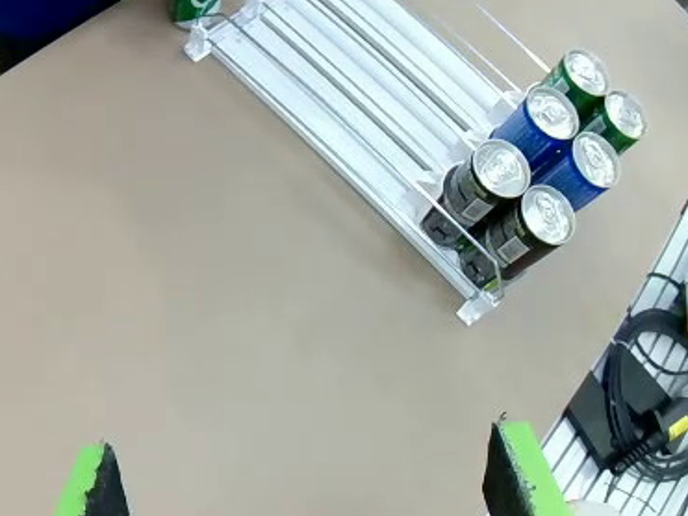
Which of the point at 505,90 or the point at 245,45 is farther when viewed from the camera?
the point at 505,90

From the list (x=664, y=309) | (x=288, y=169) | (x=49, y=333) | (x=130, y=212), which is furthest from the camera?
(x=664, y=309)

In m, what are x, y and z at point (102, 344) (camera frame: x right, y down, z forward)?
(-0.193, 0.069, 0.510)

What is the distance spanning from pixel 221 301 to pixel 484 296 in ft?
0.792

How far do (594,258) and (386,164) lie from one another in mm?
252

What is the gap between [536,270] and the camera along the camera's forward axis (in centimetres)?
66.3

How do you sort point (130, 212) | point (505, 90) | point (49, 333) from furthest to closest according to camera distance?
point (505, 90) > point (130, 212) > point (49, 333)

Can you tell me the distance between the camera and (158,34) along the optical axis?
2.063 feet

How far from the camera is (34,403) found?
47.6 centimetres

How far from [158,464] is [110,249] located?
18.4cm

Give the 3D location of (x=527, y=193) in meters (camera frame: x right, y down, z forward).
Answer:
(0.149, -0.052, 0.527)

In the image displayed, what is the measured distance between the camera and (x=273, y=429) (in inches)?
20.84

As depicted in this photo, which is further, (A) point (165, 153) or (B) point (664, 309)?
(B) point (664, 309)

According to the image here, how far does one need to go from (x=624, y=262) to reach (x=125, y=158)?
533mm

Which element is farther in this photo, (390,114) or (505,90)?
(505,90)

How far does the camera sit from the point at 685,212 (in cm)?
96.6

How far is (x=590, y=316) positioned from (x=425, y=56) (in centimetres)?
32.8

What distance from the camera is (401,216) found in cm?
62.7

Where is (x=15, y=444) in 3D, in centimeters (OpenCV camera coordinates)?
(-25.3, 14.5, 46.1)

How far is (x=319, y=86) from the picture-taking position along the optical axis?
0.654m

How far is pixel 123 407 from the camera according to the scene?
0.499 m

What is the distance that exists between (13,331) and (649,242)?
2.203 feet

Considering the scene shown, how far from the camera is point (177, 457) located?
1.632 ft
